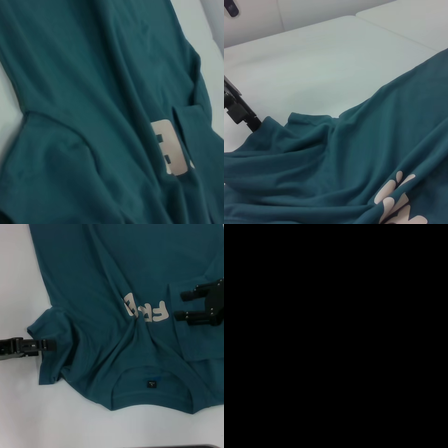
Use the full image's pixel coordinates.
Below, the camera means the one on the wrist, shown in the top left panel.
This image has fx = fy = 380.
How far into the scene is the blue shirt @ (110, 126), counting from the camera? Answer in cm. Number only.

32

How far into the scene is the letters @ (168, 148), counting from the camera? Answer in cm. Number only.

36

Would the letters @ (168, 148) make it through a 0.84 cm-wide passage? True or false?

false

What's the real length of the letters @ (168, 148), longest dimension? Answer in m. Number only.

0.05

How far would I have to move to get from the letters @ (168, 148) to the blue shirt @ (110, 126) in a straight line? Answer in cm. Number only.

8

